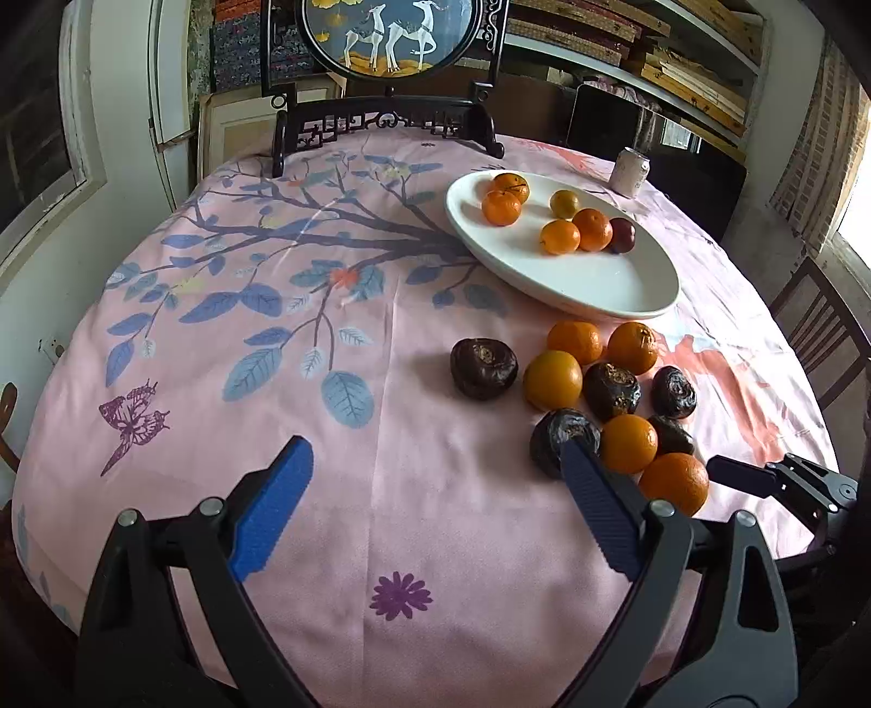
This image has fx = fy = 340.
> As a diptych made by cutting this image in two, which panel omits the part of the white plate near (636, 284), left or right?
left
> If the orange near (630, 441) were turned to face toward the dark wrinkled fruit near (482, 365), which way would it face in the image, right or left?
left
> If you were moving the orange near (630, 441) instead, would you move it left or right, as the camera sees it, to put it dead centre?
left
